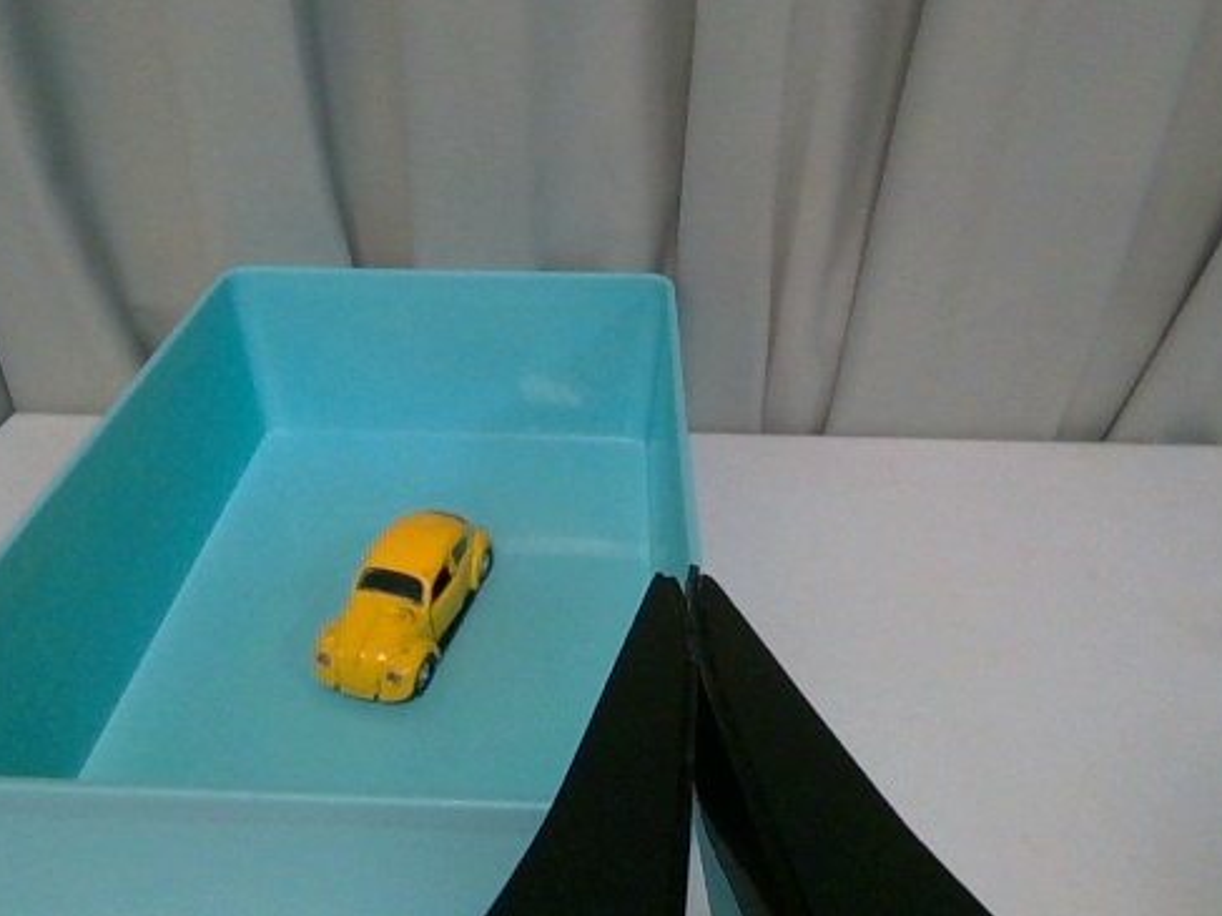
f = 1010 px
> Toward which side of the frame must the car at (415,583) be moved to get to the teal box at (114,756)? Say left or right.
left
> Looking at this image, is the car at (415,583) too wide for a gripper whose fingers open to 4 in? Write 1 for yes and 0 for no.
0
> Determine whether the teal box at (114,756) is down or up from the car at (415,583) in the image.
down
